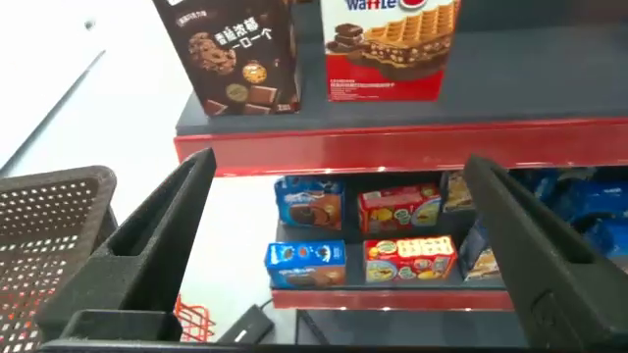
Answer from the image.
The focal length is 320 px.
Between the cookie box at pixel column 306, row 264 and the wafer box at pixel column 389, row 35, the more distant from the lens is the cookie box.
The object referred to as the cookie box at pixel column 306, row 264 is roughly 5 in long.
